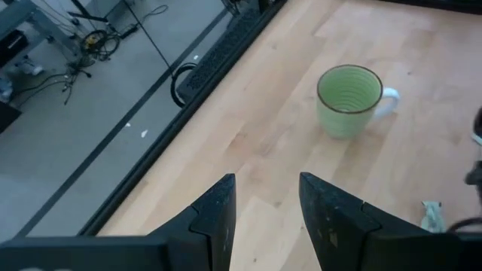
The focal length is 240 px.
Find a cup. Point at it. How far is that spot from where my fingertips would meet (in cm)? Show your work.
Where the fingertips would meet: at (265, 180), depth ≈ 11.0 cm
Cup: at (352, 91), depth ≈ 37.6 cm
Forward = object depth - fingertip depth = 37.6 - 11.0 = 26.6 cm
Right of the fingertips ≈ 15.9 cm
Down from the fingertips ≈ -9.2 cm
Distance = √(forward² + right² + down²) = √(26.6² + 15.9² + (-9.2)²) = 32.3 cm
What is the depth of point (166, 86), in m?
1.929
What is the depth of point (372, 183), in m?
0.376
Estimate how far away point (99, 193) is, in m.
1.571
